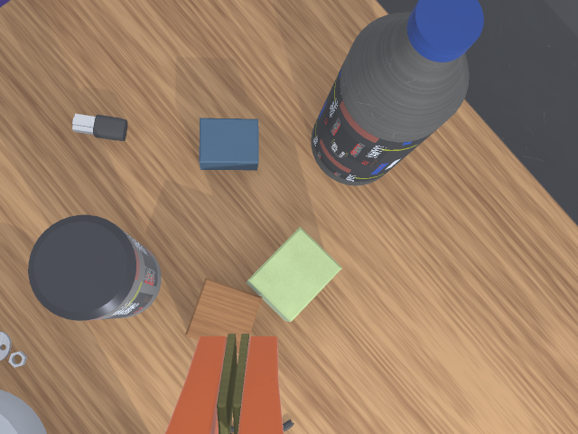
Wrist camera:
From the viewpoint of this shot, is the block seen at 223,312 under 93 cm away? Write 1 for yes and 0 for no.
1
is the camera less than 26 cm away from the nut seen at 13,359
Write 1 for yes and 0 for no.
0
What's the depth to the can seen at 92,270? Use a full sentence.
From the lens, the can seen at 92,270 is about 31.9 cm away.
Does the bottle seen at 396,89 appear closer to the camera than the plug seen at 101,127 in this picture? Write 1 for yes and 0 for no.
1
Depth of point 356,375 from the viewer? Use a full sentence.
The distance between the lens and point 356,375 is 45.7 cm.
